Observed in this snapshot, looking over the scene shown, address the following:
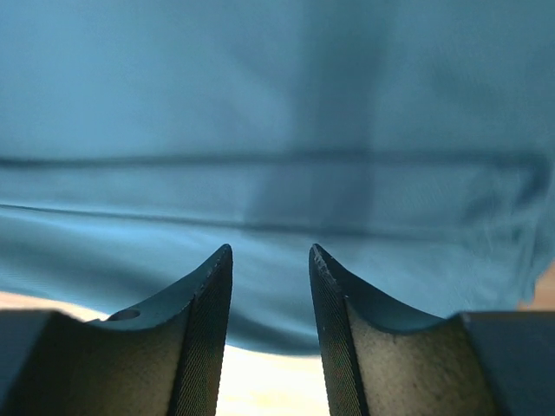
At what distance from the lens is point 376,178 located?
150 mm

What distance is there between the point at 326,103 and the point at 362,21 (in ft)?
0.104

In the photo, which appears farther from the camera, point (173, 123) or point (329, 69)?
point (173, 123)

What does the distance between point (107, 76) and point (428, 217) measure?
158 mm

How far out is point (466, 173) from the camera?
143mm

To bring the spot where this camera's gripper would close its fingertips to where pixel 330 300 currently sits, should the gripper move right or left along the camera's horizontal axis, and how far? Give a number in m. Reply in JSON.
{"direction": "right", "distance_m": 0.017}

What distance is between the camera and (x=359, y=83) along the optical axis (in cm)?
13.0

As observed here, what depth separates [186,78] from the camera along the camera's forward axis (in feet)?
0.458

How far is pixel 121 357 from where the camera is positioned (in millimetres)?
48

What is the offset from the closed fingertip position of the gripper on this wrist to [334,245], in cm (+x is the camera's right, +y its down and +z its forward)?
(3.2, 0.0, 2.4)

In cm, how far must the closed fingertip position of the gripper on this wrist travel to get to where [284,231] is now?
2.6

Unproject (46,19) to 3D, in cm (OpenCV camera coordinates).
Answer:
(-9.3, -7.6, 13.5)

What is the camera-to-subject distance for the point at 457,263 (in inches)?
6.58

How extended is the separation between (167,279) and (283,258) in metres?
0.074

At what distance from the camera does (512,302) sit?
0.174 meters

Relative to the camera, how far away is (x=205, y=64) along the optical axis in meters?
0.135

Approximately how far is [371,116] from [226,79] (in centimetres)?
6.1

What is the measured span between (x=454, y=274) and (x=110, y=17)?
196mm

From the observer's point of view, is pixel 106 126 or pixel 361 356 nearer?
pixel 361 356

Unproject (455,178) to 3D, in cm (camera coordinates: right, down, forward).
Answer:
(7.9, -1.2, 14.5)

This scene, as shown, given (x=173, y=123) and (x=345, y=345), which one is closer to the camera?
(x=345, y=345)

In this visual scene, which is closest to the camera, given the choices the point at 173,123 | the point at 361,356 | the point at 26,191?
the point at 361,356

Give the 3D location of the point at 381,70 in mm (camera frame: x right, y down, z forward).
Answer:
(41, -52, 127)

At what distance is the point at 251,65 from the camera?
0.133m

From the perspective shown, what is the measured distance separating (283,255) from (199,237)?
0.150ft

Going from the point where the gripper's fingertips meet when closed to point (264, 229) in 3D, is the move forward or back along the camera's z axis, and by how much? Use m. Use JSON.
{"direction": "forward", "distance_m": 0.025}

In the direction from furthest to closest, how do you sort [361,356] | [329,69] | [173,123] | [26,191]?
1. [26,191]
2. [173,123]
3. [329,69]
4. [361,356]
